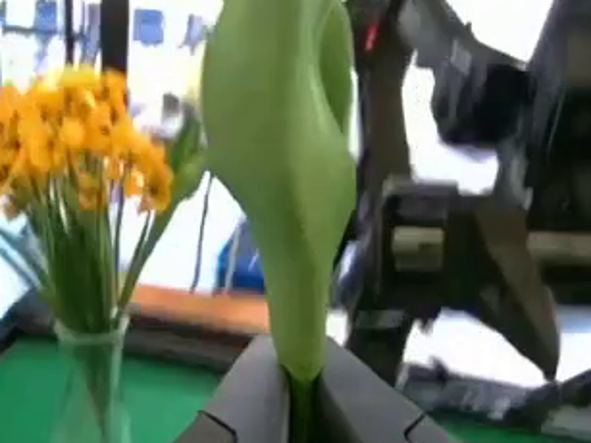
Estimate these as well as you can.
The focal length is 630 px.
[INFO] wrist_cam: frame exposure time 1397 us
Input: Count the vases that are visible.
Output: There is one vase, made of clear glass.
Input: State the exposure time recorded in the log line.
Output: The logged exposure time is 1397 us.
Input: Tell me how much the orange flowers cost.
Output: I can't tell their price from a photo.
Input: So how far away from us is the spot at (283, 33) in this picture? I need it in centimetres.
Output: 8.0
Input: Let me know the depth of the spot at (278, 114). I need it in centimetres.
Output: 8.2
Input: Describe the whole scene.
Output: A gripper at the bottom of the view holds a green, flower-like object upright by its stem. To the left, a clear vase of orange flowers stands on a green surface, and dark mechanical equipment fills the right side. The background is bright and blurry.
